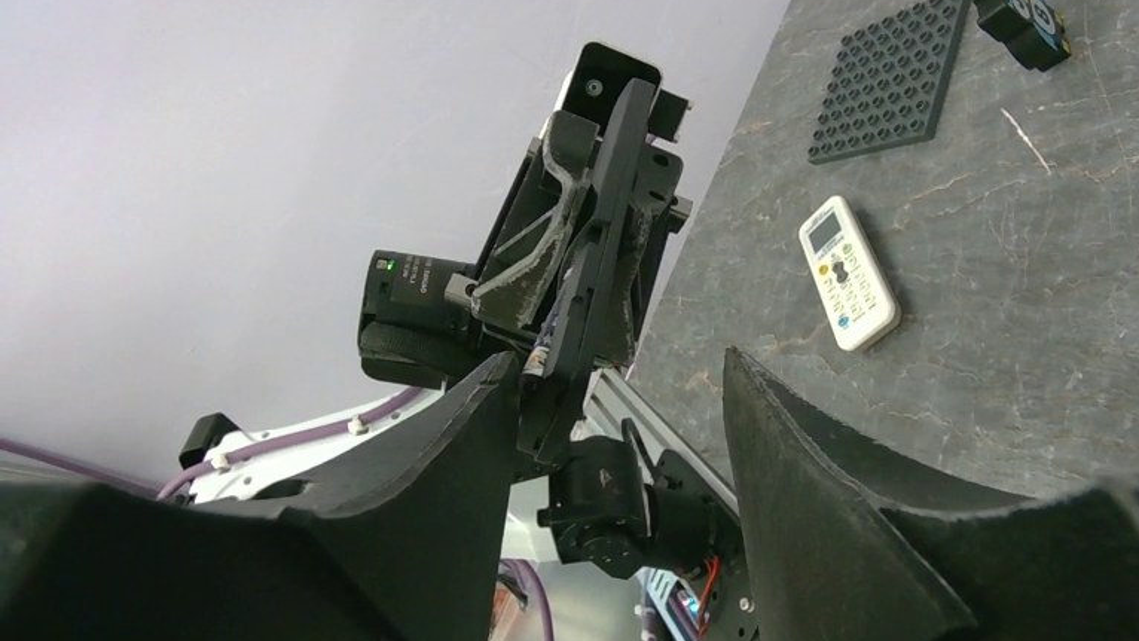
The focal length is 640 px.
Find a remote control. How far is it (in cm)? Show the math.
Location: (860, 304)
Opposite edges: (816, 286), (875, 261)
Size in the image = √((875 - 816)² + (286 - 261)²) = 64 px
Real size ≈ 4.9 cm
Depth = focal length × real size / size in the image = 640 × 4.9 / 64 = 49.0 cm
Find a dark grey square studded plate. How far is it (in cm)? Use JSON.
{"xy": [895, 58], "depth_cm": 52.9}
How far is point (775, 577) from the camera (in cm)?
9.5
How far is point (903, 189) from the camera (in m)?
0.480
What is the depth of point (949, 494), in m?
0.069
